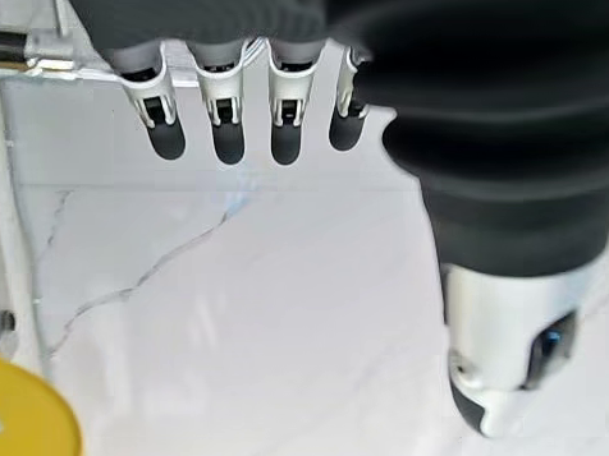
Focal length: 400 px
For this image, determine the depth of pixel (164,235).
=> About 0.56 m
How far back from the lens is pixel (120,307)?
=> About 0.56 m
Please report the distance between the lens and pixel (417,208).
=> About 0.69 m
